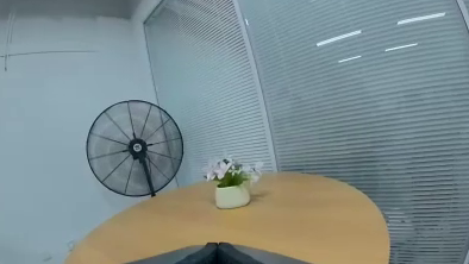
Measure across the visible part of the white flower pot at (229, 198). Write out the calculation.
Physical size: about 11.6 cm
Opposite edges: (216, 199), (249, 194)
Apparent size = sqrt((249 - 216)^2 + (199 - 194)^2) = 33 px
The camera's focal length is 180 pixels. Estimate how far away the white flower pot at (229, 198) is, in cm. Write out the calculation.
Distance = focal length * physical size / apparent size = 180 * 11.6 / 33 = 63.3 cm
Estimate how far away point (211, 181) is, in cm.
105.0
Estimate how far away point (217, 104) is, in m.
1.192
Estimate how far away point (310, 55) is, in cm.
74.7
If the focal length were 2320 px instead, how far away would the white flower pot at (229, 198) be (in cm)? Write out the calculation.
Distance = focal length * physical size / apparent size = 2320 * 11.6 / 33 = 815.5 cm
